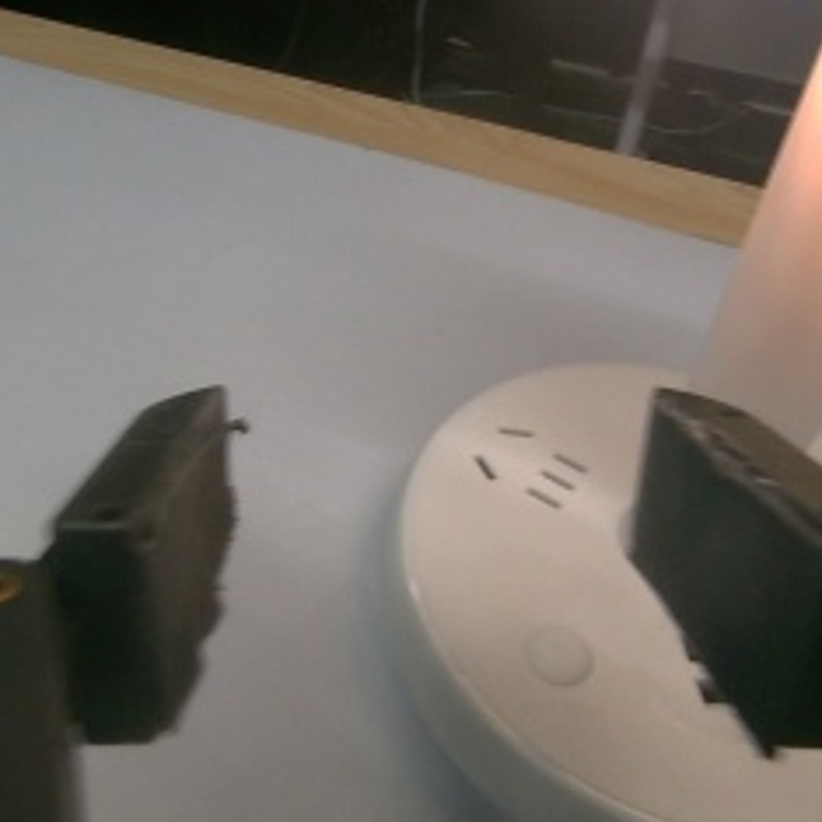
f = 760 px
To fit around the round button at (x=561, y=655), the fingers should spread 1.2 centimeters.
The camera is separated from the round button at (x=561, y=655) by 14.0 centimeters.
